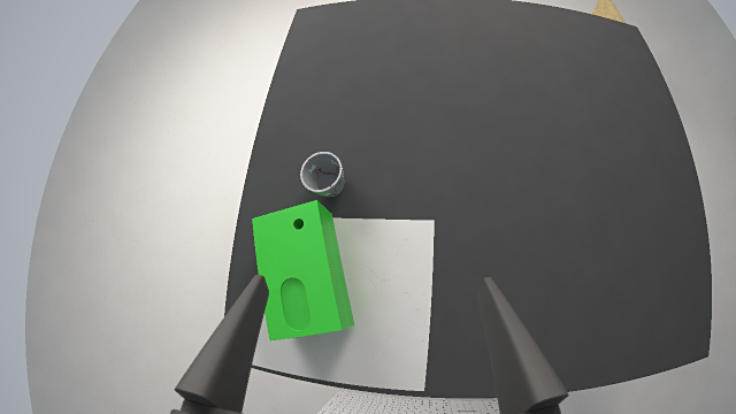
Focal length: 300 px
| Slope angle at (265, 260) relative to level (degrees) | 0 |
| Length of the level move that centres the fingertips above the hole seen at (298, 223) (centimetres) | 17 |
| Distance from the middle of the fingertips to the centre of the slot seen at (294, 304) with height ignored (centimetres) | 14 |
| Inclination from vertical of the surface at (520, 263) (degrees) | 90 |
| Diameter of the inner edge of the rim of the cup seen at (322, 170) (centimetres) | 6 |
